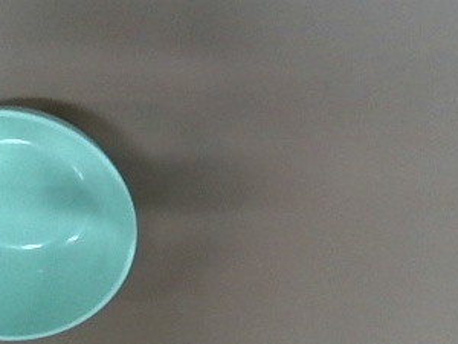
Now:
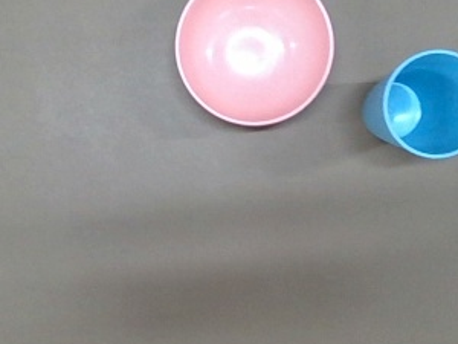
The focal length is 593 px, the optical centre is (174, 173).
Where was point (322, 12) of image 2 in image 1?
out of view
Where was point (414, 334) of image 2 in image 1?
out of view
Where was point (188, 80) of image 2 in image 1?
out of view
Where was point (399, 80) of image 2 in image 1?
out of view
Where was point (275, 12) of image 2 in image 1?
out of view
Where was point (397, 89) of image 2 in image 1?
out of view
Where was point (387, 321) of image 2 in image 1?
out of view
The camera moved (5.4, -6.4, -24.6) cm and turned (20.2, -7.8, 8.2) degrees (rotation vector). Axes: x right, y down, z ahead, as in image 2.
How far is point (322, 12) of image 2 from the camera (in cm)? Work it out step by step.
In image 1: out of view, so can't triangulate
Estimated depth ~ 50.2 cm
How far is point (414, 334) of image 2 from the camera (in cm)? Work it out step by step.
In image 1: out of view, so can't triangulate
Estimated depth ~ 56.7 cm
